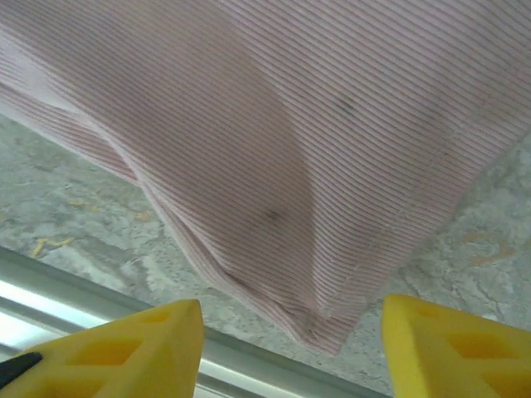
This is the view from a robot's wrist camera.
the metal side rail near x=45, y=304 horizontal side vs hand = Left
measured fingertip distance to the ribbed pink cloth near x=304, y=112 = 58 mm
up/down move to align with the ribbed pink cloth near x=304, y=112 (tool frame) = Up: 43 mm
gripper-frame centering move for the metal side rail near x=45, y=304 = Left: 106 mm / down: 42 mm
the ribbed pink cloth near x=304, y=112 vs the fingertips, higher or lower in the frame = Higher
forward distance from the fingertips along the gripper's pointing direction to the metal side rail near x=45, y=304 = 46 mm
